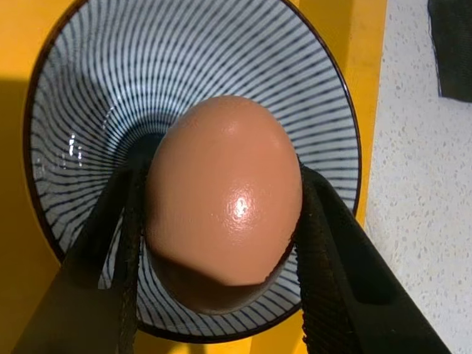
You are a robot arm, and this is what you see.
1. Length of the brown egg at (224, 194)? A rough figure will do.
Maybe 6 cm.
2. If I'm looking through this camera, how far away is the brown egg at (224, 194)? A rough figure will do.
10 cm.
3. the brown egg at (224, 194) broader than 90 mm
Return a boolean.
False
